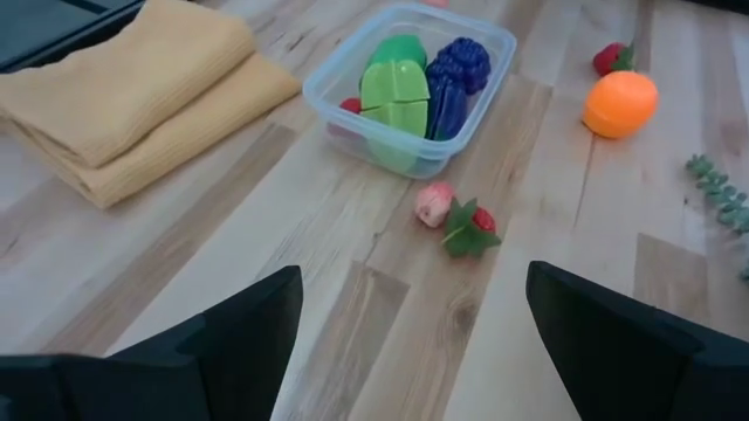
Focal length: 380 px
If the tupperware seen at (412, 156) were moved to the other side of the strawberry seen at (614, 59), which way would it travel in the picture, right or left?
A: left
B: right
B
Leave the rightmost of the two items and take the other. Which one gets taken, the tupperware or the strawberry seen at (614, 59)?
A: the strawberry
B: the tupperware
B
